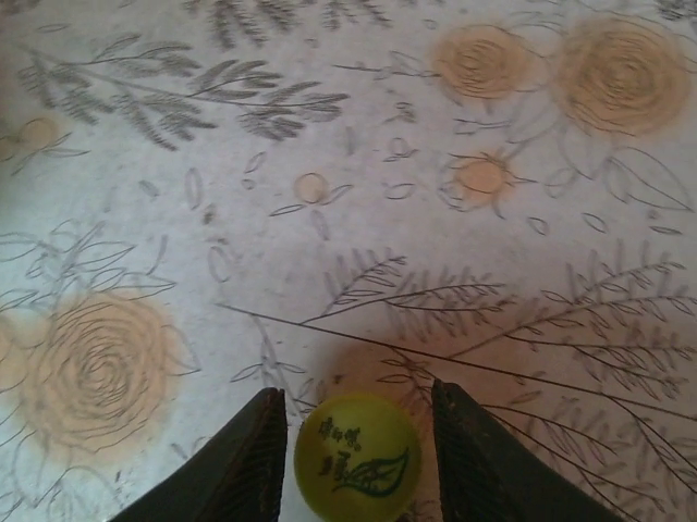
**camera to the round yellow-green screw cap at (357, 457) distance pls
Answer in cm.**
9.1 centimetres

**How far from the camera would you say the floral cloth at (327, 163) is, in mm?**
124 millimetres

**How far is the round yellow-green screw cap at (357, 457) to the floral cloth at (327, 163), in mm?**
79 millimetres

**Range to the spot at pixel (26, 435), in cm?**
11.2 centimetres

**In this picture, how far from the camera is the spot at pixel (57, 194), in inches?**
5.0 inches

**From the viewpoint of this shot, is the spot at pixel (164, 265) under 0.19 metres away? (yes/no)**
yes

